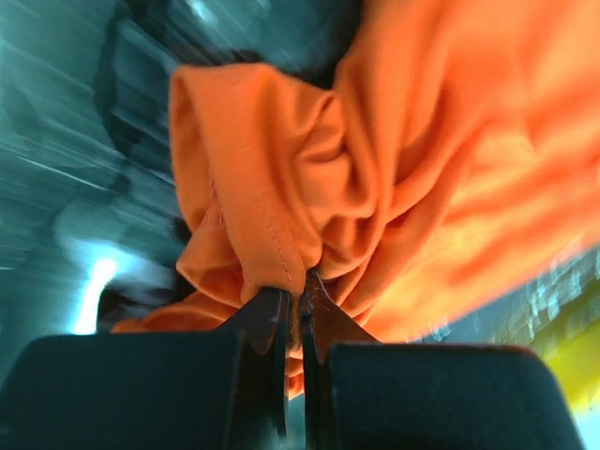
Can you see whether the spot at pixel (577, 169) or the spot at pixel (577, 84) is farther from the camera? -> The spot at pixel (577, 169).
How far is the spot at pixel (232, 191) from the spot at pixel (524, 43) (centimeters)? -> ~11.5 centimetres.
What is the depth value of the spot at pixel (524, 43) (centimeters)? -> ~12.7 centimetres.
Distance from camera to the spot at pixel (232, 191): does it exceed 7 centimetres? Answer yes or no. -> Yes.
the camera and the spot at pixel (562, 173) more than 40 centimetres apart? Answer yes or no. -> No.
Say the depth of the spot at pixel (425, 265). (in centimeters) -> ~18.1 centimetres.
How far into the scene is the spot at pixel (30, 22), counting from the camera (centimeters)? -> ~7.2 centimetres.
